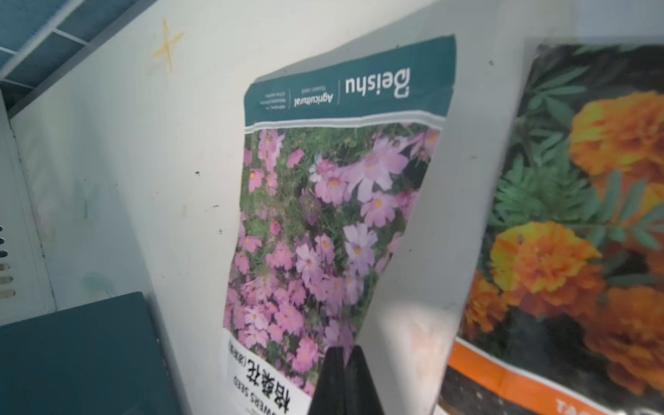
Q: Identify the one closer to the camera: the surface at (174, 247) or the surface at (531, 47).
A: The surface at (531, 47).
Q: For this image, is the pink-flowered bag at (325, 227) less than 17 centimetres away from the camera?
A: Yes.
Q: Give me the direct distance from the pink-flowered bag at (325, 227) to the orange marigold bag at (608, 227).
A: 9.1 centimetres.
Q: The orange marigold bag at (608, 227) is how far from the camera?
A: 8.0 centimetres.
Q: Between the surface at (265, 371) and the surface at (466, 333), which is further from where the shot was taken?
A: The surface at (265, 371).
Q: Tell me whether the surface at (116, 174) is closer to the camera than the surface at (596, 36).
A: No.
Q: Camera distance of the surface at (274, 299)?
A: 12.1 centimetres.
